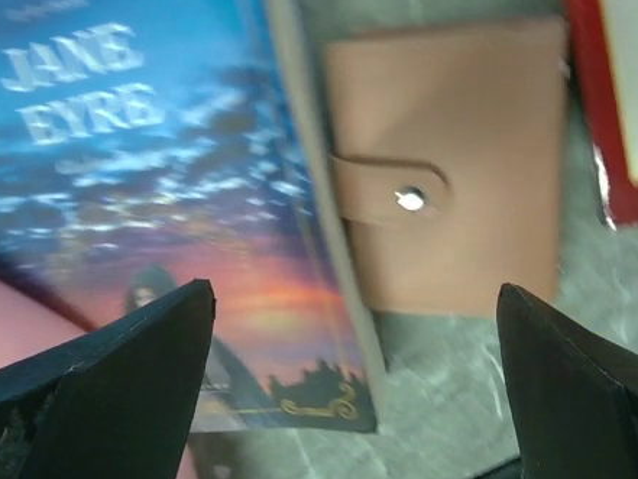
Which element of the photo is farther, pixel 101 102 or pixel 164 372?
pixel 101 102

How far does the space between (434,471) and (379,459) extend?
0.028 metres

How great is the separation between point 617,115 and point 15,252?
0.740 feet

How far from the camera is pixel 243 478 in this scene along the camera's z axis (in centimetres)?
30.2

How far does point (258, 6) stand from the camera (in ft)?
0.553

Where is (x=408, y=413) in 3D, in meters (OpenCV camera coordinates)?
(0.042, 0.081, 0.266)

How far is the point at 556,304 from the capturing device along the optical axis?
0.748ft

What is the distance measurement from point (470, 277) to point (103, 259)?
140mm

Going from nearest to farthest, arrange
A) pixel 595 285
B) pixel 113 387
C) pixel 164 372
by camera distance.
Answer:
1. pixel 113 387
2. pixel 164 372
3. pixel 595 285

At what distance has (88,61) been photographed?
0.625ft

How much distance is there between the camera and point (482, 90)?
181 millimetres

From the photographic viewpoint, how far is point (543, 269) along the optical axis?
20.5 cm

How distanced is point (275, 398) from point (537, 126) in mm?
147

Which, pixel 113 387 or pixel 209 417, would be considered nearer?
pixel 113 387

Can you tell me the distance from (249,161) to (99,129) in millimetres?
54

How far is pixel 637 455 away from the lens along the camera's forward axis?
0.215 ft

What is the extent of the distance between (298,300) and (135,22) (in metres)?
0.107

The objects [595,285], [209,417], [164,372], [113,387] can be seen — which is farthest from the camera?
[209,417]

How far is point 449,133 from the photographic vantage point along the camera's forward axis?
18.9 centimetres

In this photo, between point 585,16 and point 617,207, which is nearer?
point 585,16

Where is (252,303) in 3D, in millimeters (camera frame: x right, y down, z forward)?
(-24, 24, 218)

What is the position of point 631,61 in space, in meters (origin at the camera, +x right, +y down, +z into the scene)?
(0.100, -0.057, 0.171)

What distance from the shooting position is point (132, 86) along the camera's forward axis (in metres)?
0.191
